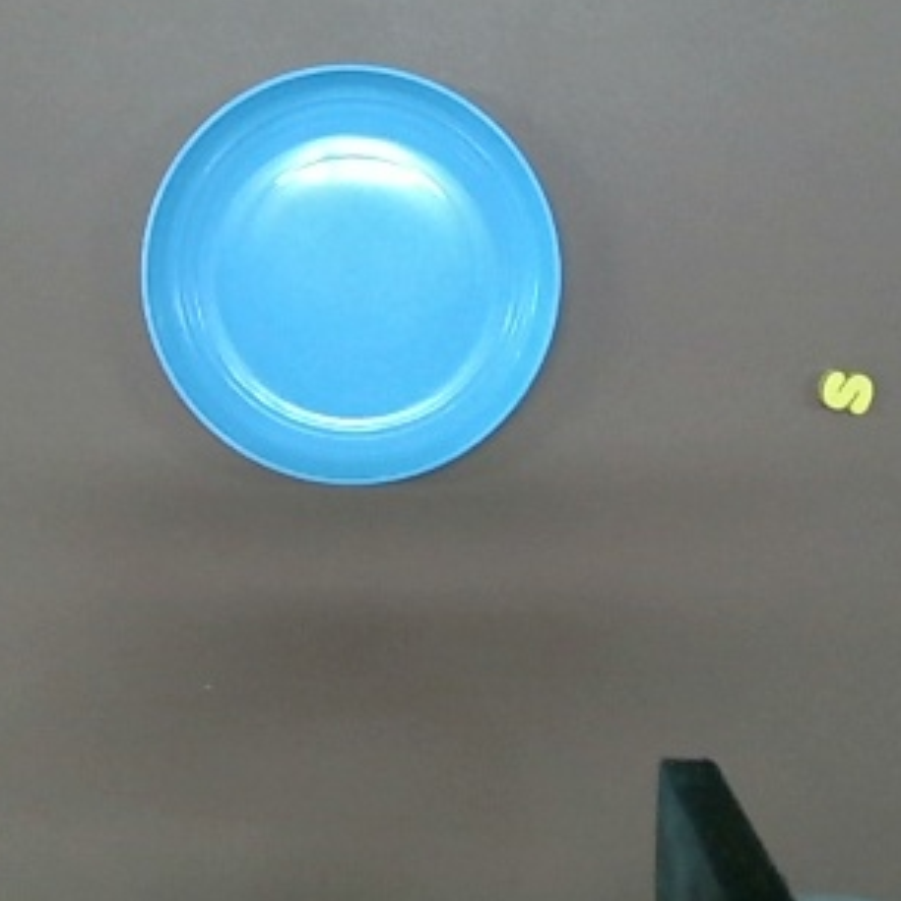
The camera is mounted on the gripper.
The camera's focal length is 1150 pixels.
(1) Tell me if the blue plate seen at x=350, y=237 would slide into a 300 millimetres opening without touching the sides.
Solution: Yes.
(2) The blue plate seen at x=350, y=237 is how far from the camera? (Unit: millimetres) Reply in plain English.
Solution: Around 554 millimetres.
